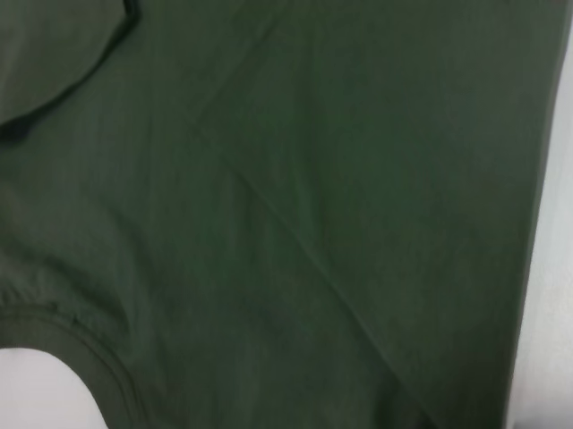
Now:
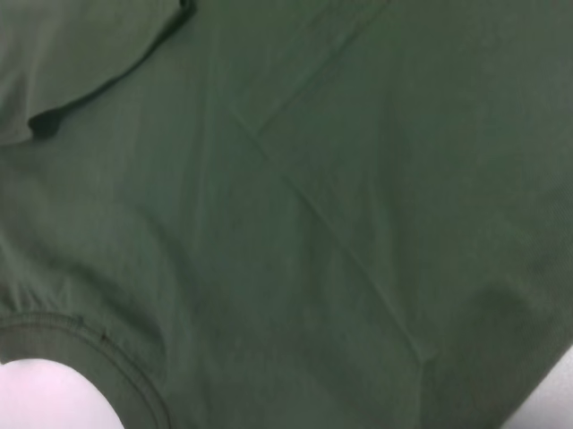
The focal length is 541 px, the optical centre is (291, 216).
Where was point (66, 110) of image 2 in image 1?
[34, 117]
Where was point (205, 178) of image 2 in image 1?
[155, 166]
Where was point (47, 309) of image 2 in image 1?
[25, 301]
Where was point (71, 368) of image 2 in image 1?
[47, 353]
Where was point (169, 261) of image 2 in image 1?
[128, 244]
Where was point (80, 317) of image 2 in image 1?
[54, 306]
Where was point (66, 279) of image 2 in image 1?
[40, 271]
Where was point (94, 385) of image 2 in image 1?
[68, 366]
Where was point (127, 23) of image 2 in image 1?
[83, 34]
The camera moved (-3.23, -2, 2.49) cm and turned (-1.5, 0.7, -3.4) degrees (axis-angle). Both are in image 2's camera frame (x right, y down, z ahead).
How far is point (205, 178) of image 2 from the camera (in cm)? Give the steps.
Match in image 1: (155, 166)
Lens distortion: small
Without the rotation = (155, 166) rotated by (1.5, -0.7, 3.4) degrees = (151, 143)
Parallax in x = 151 - 205 = -54 px
Pixels from centre = 151 - 291 = -140 px
Depth = (focal length · move right - pixels from centre · move ahead) / parallax = (541 · (-3.23) - (-140) · 2.49) / (-54) = (-1747.43 - (-348.6)) / (-54) = -1398.83 / (-54) = 25.9 cm
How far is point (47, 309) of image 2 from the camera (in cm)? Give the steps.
Match in image 1: (25, 301)
Lens distortion: small
Without the rotation = (25, 301) rotated by (1.5, -0.7, 3.4) degrees = (13, 271)
Parallax in y = 271 - 309 = -38 px
Pixels from centre = 271 - 216 = 55 px
Depth = (focal length · move down - pixels from centre · move ahead) / parallax = (541 · (-2) - 55 · 2.49) / (-38) = (-1082 - 136.95) / (-38) = -1218.95 / (-38) = 32.1 cm
